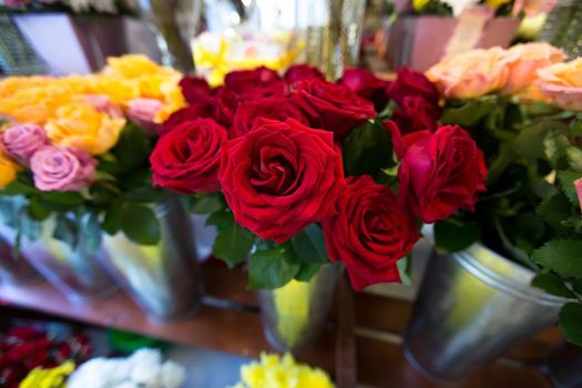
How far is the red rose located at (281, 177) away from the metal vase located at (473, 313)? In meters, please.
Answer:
About 0.304 m.
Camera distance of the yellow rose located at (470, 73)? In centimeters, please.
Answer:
The depth is 36.0 cm.
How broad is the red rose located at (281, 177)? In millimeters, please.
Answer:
Around 85 mm, I'd say.
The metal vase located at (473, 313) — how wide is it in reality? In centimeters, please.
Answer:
About 17.3 cm.
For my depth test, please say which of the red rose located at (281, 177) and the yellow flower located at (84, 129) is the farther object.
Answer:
The yellow flower is further away.
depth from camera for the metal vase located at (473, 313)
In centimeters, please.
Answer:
That's 40.7 cm.
